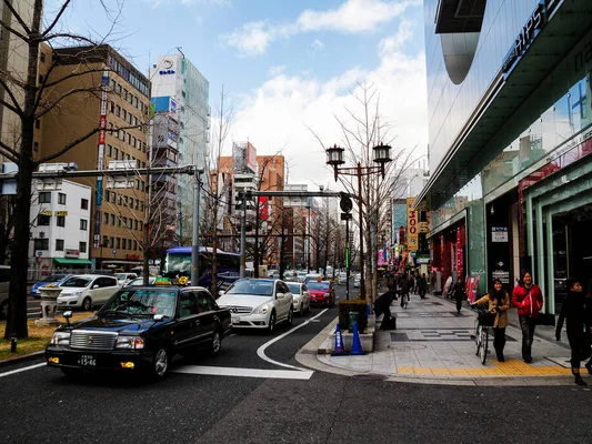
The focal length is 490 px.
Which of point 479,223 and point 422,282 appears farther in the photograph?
point 422,282

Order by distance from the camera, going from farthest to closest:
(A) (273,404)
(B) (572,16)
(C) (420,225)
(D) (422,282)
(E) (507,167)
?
(C) (420,225) → (D) (422,282) → (E) (507,167) → (B) (572,16) → (A) (273,404)

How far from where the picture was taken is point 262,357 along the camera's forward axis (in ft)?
34.0

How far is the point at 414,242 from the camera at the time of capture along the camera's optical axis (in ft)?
176

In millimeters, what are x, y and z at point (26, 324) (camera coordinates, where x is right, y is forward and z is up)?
(-6397, 11628, -2437)

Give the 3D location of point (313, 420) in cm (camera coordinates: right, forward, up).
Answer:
(22, 587, -240)

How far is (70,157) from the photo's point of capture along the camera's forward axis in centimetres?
7013

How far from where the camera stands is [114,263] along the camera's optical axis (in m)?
67.8

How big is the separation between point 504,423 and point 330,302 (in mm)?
23149

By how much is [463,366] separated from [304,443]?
5.45 metres

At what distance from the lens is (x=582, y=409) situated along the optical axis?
20.8 ft

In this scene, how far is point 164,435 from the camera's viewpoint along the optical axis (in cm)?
518

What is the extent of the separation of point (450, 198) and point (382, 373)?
24933mm

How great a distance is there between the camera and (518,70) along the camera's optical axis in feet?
45.8

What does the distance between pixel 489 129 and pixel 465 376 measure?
550 inches

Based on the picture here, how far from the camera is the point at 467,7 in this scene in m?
22.5

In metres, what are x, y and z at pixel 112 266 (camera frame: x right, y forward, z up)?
(-25.50, 68.08, -6.27)

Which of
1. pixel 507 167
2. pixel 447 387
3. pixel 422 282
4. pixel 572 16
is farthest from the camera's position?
pixel 422 282

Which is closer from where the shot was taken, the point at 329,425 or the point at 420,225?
the point at 329,425

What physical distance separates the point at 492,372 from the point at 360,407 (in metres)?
3.59

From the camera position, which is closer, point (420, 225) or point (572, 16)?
point (572, 16)

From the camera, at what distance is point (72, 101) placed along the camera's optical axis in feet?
166

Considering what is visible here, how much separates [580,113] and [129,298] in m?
11.3
